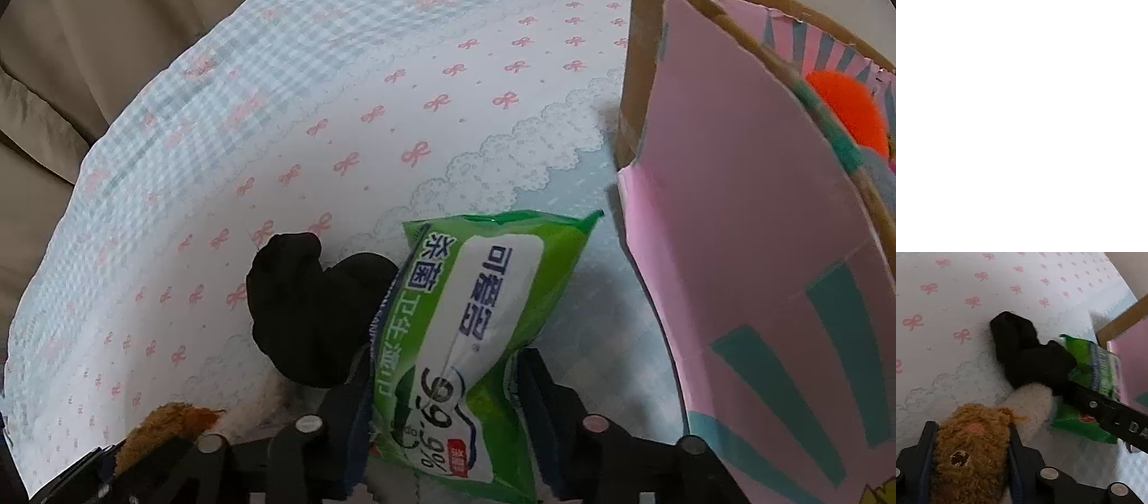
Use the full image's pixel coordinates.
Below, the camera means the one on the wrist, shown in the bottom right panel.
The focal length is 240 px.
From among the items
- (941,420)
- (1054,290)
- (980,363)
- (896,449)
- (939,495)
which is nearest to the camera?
(939,495)

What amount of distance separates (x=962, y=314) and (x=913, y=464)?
139 millimetres

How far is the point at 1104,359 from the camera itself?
215mm

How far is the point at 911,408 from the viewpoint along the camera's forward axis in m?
0.131

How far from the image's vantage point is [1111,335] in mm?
310

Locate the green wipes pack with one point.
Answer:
(1086,368)

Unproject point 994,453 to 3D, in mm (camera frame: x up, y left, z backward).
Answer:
(-32, 11, -98)

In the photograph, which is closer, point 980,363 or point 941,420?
point 941,420

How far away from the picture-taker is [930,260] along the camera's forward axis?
18.6 centimetres

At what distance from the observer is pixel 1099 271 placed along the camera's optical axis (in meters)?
0.489

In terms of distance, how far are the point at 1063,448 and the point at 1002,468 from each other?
0.114 m

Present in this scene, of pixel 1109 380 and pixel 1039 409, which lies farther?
pixel 1109 380

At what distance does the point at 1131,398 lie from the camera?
276 mm

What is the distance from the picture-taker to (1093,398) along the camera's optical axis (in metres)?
0.181

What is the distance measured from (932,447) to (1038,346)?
13.0 centimetres

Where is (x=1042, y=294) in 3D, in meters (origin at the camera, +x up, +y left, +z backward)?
(0.101, -0.028, -0.279)

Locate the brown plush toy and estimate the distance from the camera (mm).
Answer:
[966,472], 89 mm

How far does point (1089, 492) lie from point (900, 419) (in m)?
0.108

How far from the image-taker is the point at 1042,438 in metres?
0.187
